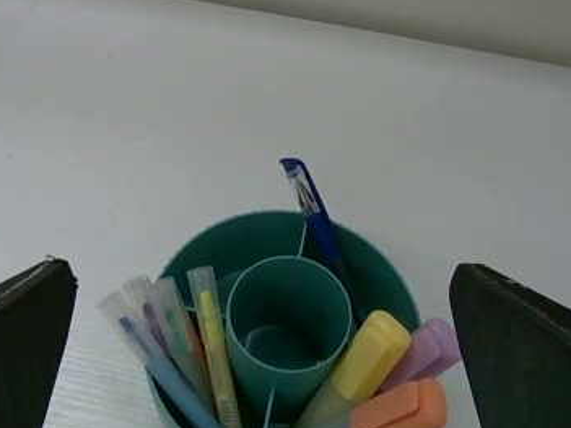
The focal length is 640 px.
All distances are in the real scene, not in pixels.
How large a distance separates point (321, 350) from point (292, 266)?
0.239 feet

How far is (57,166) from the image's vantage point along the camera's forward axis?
19.24 inches

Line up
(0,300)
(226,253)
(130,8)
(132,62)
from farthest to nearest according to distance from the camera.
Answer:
(130,8), (132,62), (226,253), (0,300)

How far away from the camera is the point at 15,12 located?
0.57 meters

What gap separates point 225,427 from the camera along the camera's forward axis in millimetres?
334

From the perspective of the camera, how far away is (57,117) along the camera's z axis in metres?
0.51

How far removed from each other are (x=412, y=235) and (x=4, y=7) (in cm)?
42.1

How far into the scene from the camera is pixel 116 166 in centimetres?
49.4

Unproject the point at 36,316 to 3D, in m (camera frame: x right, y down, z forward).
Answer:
(-0.050, 0.021, 0.128)

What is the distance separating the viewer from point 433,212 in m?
0.50

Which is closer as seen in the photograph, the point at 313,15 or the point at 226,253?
the point at 226,253

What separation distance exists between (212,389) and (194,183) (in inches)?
7.80

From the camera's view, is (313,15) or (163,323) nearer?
(163,323)

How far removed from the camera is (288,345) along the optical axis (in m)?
0.41

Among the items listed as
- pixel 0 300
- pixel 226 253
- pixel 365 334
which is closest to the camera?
pixel 0 300

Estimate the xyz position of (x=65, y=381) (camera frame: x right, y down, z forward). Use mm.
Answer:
(-139, 106, 403)

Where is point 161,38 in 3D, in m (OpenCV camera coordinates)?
(-0.112, -0.160, 0.572)

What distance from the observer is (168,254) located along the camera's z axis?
1.506 ft

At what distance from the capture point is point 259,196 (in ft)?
1.62

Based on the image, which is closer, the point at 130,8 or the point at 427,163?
the point at 427,163

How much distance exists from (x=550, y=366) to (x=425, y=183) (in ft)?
1.39

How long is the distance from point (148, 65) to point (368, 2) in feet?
0.69

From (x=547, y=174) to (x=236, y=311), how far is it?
0.32m
